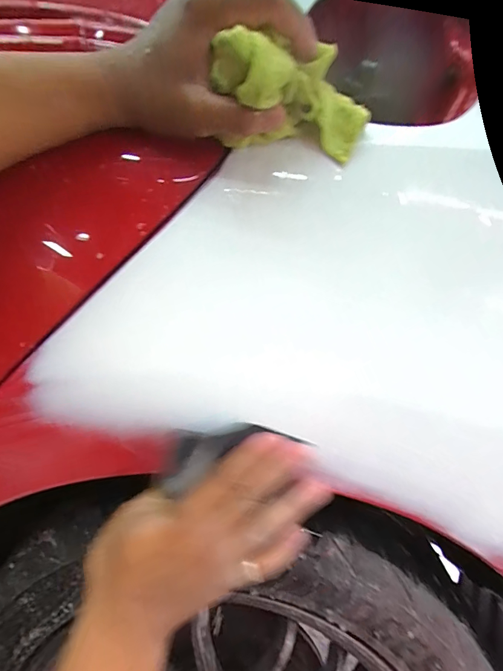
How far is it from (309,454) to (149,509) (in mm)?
124

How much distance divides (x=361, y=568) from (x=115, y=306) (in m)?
0.31

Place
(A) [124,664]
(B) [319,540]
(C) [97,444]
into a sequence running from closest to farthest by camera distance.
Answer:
1. (A) [124,664]
2. (C) [97,444]
3. (B) [319,540]

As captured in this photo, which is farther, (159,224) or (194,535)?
(159,224)

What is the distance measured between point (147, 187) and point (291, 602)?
370mm

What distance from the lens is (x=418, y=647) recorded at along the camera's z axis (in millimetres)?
315

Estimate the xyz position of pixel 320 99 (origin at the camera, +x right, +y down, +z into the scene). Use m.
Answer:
(0.049, -0.169, 0.260)

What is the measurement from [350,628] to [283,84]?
0.43 metres

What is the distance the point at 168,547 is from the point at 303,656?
33.2cm

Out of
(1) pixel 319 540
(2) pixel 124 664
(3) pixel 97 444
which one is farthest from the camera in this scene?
(1) pixel 319 540

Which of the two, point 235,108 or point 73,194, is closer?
point 235,108

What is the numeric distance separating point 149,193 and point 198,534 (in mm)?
253

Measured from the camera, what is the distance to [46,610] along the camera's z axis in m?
0.34

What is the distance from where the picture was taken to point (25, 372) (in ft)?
0.94

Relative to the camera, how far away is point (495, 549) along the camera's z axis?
11.36 inches

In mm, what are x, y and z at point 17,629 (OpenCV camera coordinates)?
(-221, 278, 343)

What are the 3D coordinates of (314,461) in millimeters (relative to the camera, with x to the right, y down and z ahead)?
(48, 96, 275)

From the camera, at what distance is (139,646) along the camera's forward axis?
0.23 meters

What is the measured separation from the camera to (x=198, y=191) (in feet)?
0.92

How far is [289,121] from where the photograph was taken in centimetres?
26.8

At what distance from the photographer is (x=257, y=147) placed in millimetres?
278

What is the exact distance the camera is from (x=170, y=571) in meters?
0.25

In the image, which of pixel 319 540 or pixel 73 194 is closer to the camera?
pixel 73 194
